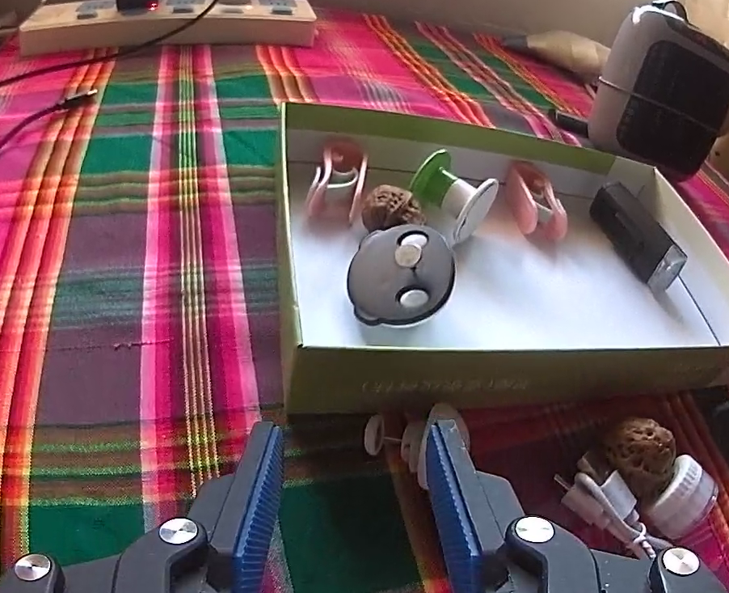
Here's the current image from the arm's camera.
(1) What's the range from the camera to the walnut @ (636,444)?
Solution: The depth is 14.4 cm.
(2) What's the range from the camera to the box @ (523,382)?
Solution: The depth is 16.0 cm.
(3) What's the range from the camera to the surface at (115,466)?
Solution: The depth is 12.9 cm.
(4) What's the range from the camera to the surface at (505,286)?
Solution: The depth is 21.8 cm.
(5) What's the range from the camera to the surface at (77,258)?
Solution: The depth is 17.9 cm.
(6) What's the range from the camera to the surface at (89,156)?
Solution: The depth is 22.3 cm.
